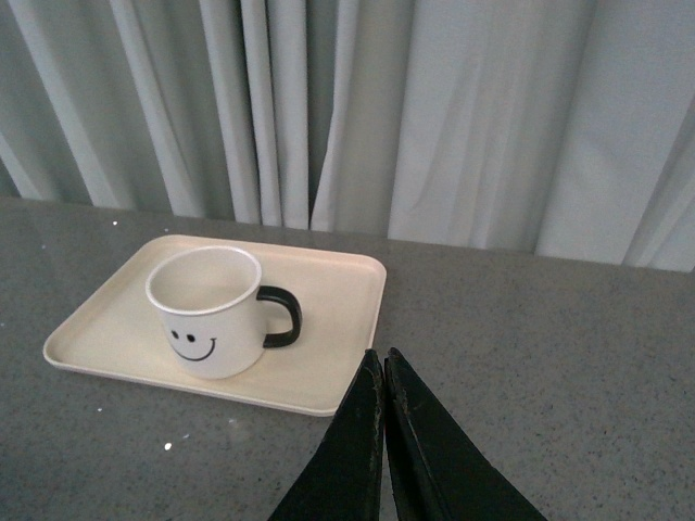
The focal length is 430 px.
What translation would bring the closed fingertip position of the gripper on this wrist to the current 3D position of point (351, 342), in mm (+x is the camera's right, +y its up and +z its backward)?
(-5, -53, -325)

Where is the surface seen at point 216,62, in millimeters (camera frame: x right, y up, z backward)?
(-147, 229, -483)

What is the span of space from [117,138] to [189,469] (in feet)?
1.616

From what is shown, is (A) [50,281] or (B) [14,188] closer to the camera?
(A) [50,281]

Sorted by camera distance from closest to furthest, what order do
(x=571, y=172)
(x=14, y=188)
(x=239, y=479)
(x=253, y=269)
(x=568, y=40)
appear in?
(x=239, y=479) → (x=253, y=269) → (x=568, y=40) → (x=571, y=172) → (x=14, y=188)

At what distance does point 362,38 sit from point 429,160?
0.486ft

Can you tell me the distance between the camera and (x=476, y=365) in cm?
40.3

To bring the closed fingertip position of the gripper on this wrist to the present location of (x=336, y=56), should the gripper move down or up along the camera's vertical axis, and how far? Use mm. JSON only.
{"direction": "up", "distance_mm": 242}

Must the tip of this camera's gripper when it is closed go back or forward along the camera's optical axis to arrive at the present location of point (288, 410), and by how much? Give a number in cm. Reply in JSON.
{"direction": "forward", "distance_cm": 26.1}

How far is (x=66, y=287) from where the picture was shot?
0.501 meters

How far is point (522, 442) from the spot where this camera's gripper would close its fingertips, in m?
0.293

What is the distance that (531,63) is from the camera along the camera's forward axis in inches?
16.96

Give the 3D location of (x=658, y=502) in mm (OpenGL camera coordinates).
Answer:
(216, -165, -299)

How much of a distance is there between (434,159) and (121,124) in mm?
439

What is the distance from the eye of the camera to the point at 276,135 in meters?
0.537

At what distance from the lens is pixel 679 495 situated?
0.303 meters

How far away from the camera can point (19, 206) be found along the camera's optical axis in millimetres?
671

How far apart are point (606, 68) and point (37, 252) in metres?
0.694

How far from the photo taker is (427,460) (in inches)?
2.59

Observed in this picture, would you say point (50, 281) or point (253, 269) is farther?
point (50, 281)

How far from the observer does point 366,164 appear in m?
0.554

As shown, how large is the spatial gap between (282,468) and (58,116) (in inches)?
22.06

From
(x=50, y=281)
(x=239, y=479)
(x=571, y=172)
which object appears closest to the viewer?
(x=239, y=479)

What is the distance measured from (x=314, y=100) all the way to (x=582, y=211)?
338mm

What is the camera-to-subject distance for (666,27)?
1.215 feet

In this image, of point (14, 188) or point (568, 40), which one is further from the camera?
point (14, 188)

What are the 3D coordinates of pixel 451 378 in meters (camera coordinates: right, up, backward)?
(0.093, -0.101, -0.389)
